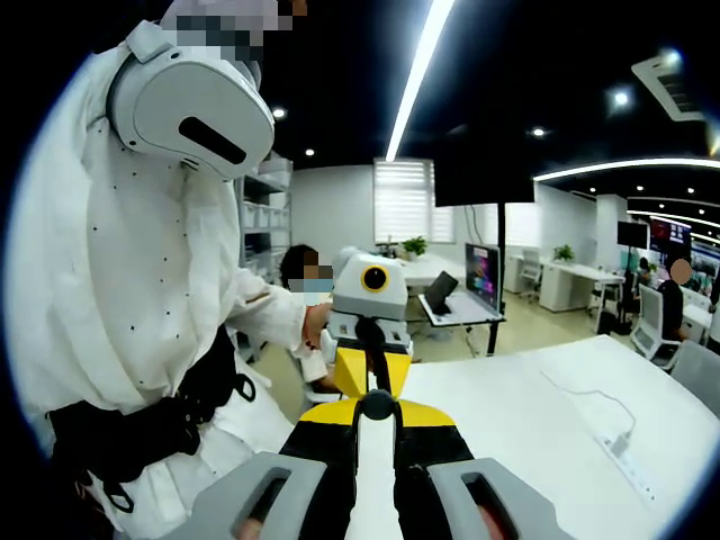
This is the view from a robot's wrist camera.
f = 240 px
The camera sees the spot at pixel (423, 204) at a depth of 436.6 cm.
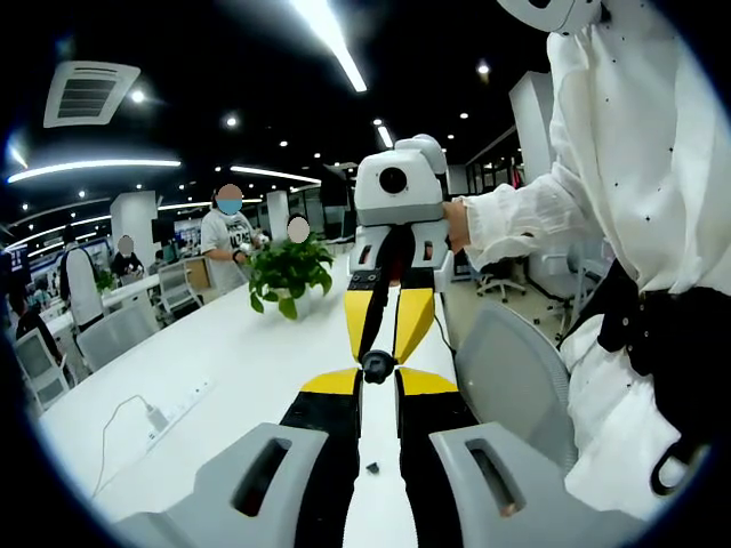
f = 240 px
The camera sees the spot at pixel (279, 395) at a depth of 44.4 cm.
